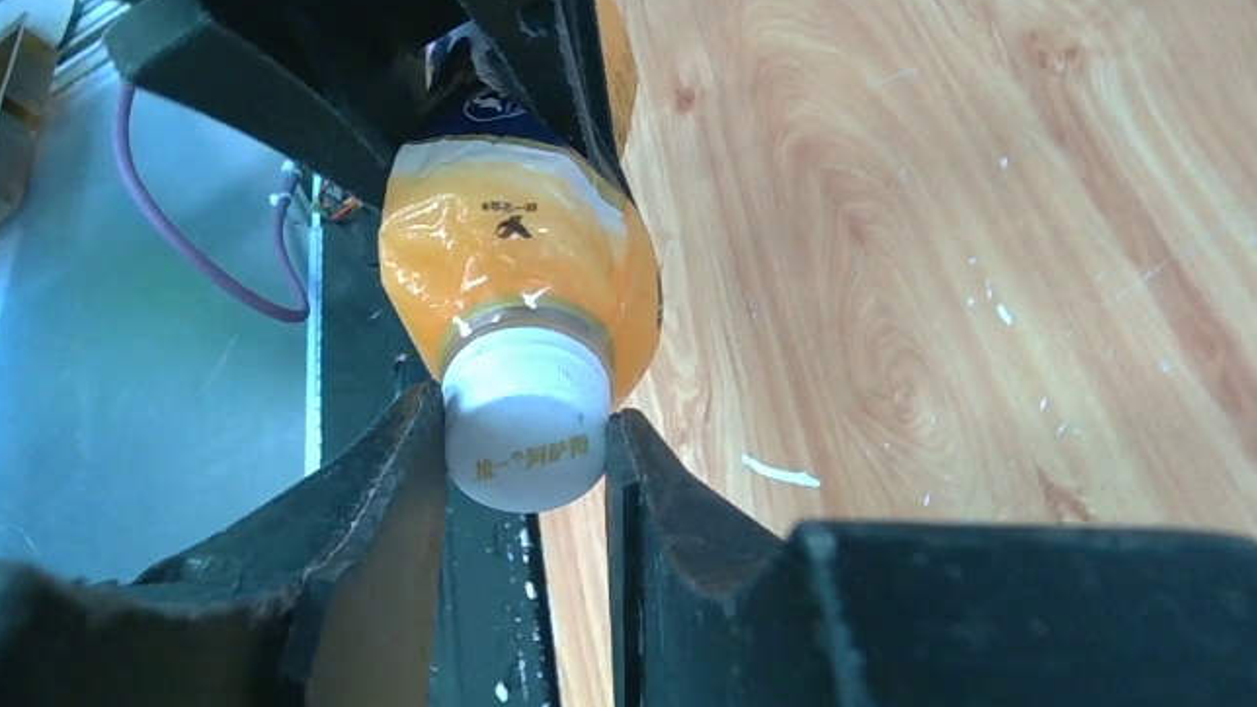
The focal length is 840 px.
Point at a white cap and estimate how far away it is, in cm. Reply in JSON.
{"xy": [526, 381], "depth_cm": 13.7}
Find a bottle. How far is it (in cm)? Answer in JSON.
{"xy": [520, 278], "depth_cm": 15.1}
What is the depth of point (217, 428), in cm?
50.3
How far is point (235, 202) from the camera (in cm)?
59.7
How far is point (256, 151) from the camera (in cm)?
61.0
